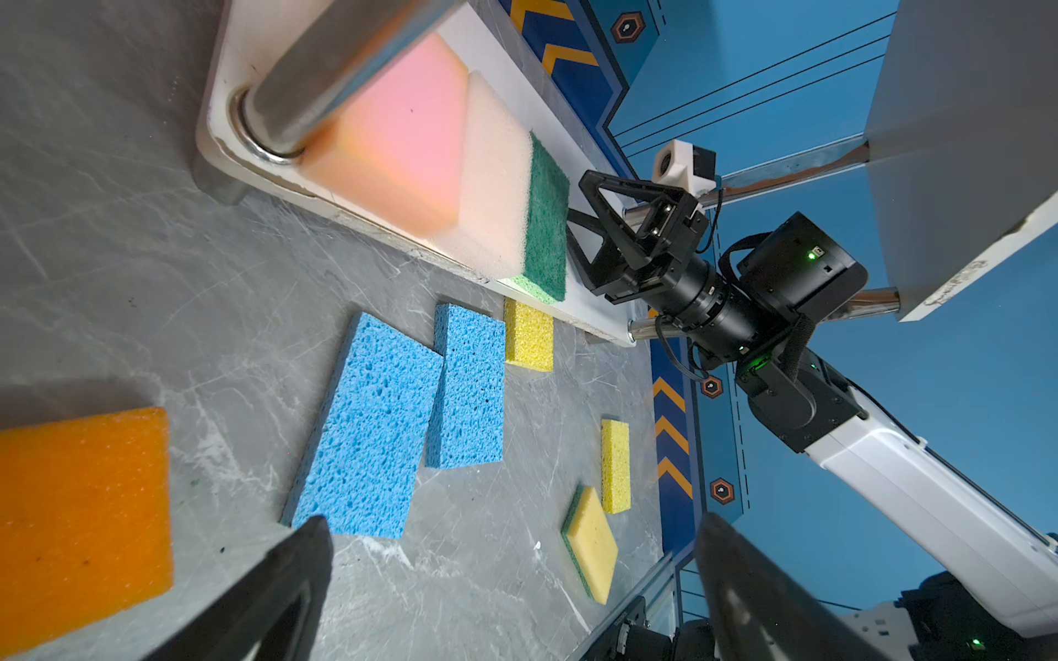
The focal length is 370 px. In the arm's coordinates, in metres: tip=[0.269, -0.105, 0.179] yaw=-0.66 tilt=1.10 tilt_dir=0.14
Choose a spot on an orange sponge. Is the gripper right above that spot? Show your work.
Orange sponge: pixel (86, 531)
Where the gripper would land: (243, 479)
Gap right in the image ~ -0.054 m
Gap up in the image ~ -0.009 m
Image right, in the arm's axes = (cos(yaw), sin(yaw)) = (cos(-0.66), sin(-0.66)) = (0.790, -0.613)
Image up, in the arm's axes = (-sin(yaw), cos(yaw)) = (0.613, 0.790)
Move = gap right * image right + gap up * image up = -0.054 * (0.790, -0.613) + (-0.009) * (0.613, 0.790) = (-0.048, 0.026) m
Goal = tip + move = (0.269, -0.105) + (-0.048, 0.026) = (0.221, -0.079) m
Distance to move = sqrt((-0.048)**2 + 0.026**2) = 0.055 m
Lined up (within 0.02 m)? 0.055 >= 0.02, so no
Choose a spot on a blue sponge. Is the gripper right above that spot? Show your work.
Blue sponge: pixel (354, 483)
Where the gripper would land: (243, 479)
Gap right in the image ~ 0.054 m
Gap up in the image ~ -0.008 m
Image right, in the arm's axes = (cos(yaw), sin(yaw)) = (cos(-0.66), sin(-0.66)) = (0.790, -0.613)
Image up, in the arm's axes = (-sin(yaw), cos(yaw)) = (0.613, 0.790)
Move = gap right * image right + gap up * image up = 0.054 * (0.790, -0.613) + (-0.008) * (0.613, 0.790) = (0.038, -0.039) m
Goal = tip + move = (0.269, -0.105) + (0.038, -0.039) = (0.307, -0.144) m
Distance to move = sqrt(0.038**2 + (-0.039)**2) = 0.054 m
Lined up (within 0.02 m)? 0.054 >= 0.02, so no
